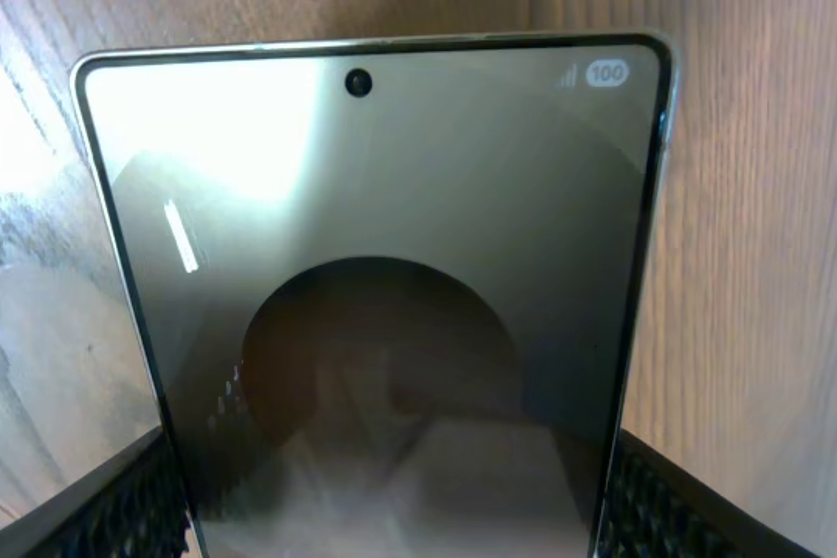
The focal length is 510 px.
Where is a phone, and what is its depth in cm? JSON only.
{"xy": [378, 194], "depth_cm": 7.2}
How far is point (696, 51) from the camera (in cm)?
24.4
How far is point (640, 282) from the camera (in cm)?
7.7
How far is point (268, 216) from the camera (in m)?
0.073
